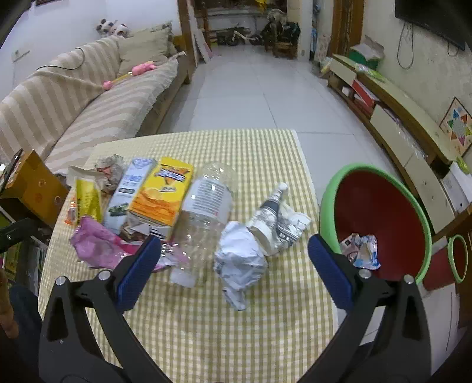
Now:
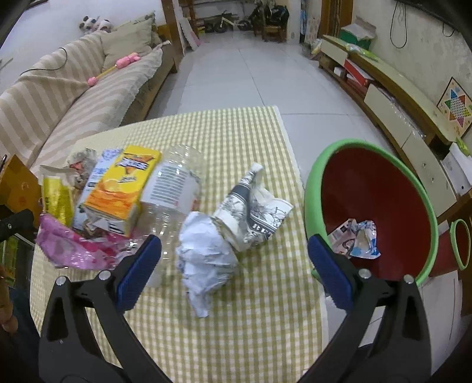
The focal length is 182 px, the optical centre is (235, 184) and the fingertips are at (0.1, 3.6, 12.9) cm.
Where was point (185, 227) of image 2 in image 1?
[225, 234]
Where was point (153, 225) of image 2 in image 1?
[193, 231]
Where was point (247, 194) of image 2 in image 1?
[277, 208]
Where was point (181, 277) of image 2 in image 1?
[215, 278]
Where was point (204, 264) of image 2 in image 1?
[242, 265]
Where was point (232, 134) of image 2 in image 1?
[256, 154]
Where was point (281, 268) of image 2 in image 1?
[300, 271]
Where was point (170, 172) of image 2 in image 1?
[210, 186]
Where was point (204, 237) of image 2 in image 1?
[243, 243]
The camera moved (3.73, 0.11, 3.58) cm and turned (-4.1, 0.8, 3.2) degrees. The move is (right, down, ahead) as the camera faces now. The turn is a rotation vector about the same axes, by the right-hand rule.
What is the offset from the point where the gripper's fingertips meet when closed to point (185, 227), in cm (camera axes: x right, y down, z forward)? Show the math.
Match in image 1: (225, 234)
Lens distortion: small
With the camera's turn undone = (225, 234) rotated by (4.1, -0.8, -3.2) degrees = (225, 221)
Shift in x = 225 - 185 = 40 px
Pixels from centre = 225 - 235 = -10 px
Depth = (focal length * move right - pixels from centre * move ahead) / shift = (182 * 3.73 - (-10) * 3.58) / 40 = (678.86 - (-35.8)) / 40 = 714.66 / 40 = 17.9 cm
Right of the camera ≈ -5.1 cm
Down from the camera ≈ 4.4 cm
From the fingertips = (right, down, depth) - fingertips = (-5.1, 4.4, 17.9) - (0.1, 3.6, 12.9) = (-5.2, 0.8, 5.0) cm
Between the fingers? no
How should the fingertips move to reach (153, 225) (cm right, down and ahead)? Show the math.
Match in image 1: (193, 231)
Lens distortion: too large to triangulate
Depth ≈ 17.8 cm
Right of the camera ≈ -8.8 cm
Down from the camera ≈ 4.4 cm
From the fingertips = (right, down, depth) - fingertips = (-8.8, 4.4, 17.8) - (0.1, 3.6, 12.9) = (-8.9, 0.8, 4.9) cm
Between the fingers? no
